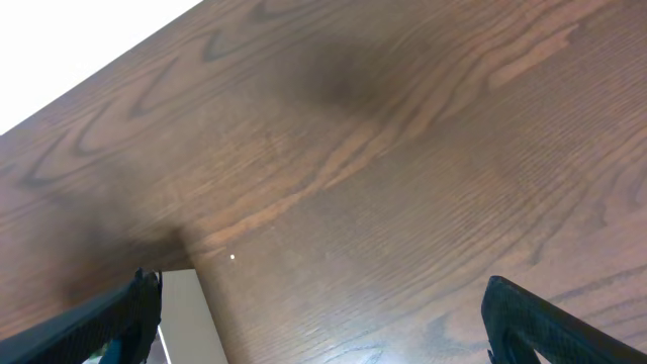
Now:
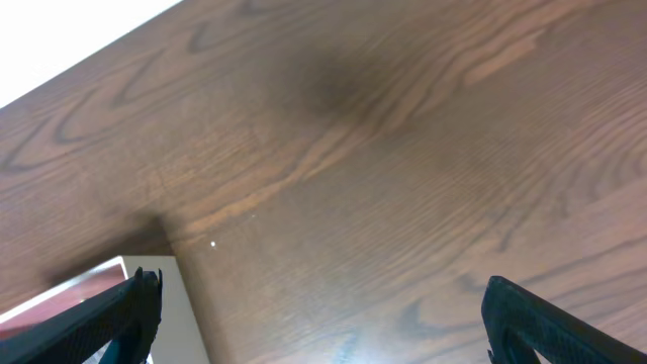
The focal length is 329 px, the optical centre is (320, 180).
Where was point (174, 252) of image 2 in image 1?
[194, 265]
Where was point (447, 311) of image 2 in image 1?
[476, 327]
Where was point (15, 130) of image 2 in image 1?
[36, 144]
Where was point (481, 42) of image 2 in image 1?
[507, 41]
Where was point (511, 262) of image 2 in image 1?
[544, 275]
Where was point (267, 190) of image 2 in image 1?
[286, 201]
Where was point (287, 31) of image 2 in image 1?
[302, 36]
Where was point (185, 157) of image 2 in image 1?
[202, 168]
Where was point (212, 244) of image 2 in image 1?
[232, 257]
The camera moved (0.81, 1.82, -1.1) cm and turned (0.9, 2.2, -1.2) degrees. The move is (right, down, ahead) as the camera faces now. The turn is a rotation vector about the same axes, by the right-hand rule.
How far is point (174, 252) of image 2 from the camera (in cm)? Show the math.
In image 1: (194, 265)
Lens distortion: small
Without the rotation = (194, 265) rotated by (-0.9, -2.2, 1.2) degrees = (177, 269)
Disparity in y = 269 − 252 = 17 px
Pixels from centre = 269 − 180 = 89 px
Depth = (focal length × move down − pixels from centre × move ahead) ÷ disparity = (329 × 1.82 − 89 × (-1.1)) ÷ 17 = (598.78 − (-97.9)) ÷ 17 = 696.68 ÷ 17 = 41.0 cm
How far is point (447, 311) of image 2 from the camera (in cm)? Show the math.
In image 1: (476, 327)
Lens distortion: small
Without the rotation = (476, 327) rotated by (-0.9, -2.2, 1.2) degrees = (459, 334)
Disparity in y = 334 − 311 = 23 px
Pixels from centre = 334 − 180 = 154 px
Depth = (focal length × move down − pixels from centre × move ahead) ÷ disparity = (329 × 1.82 − 154 × (-1.1)) ÷ 23 = (598.78 − (-169.4)) ÷ 23 = 768.18 ÷ 23 = 33.4 cm
